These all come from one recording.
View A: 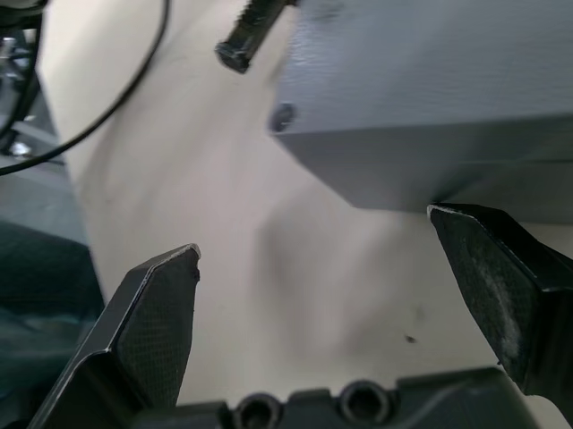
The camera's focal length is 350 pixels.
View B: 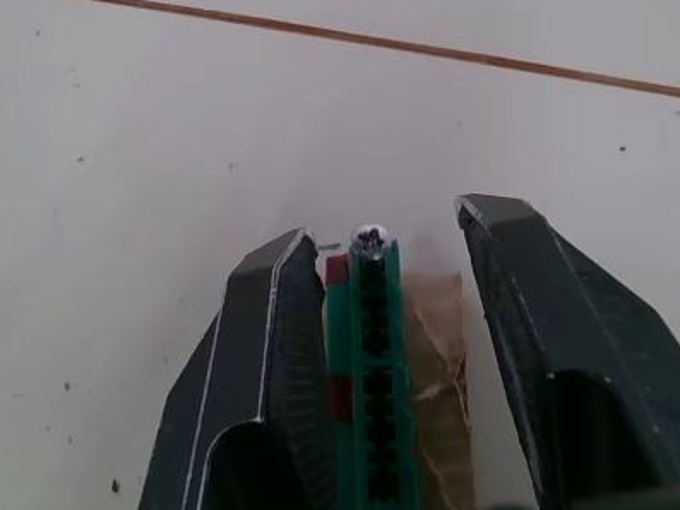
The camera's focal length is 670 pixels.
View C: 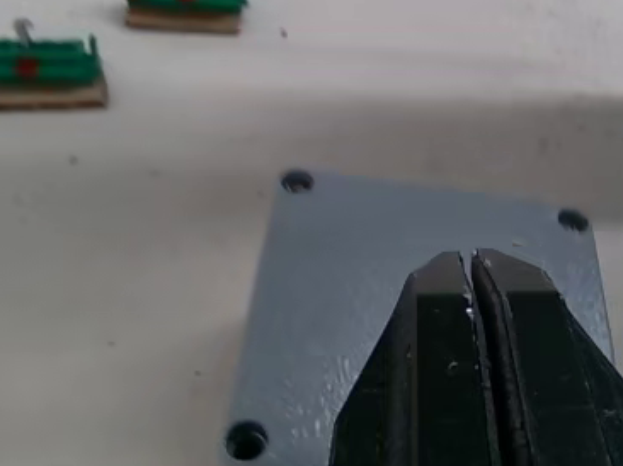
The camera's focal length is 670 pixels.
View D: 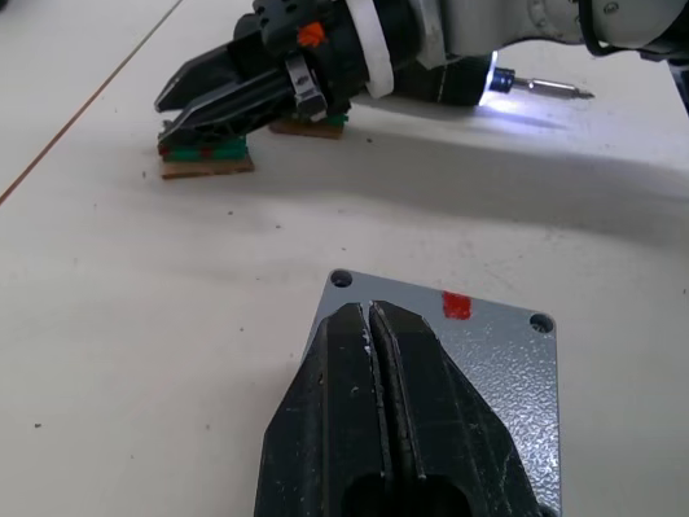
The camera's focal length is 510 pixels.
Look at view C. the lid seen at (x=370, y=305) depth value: 13.6 centimetres
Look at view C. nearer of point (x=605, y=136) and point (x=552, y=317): point (x=552, y=317)
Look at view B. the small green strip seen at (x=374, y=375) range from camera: 10.1 centimetres
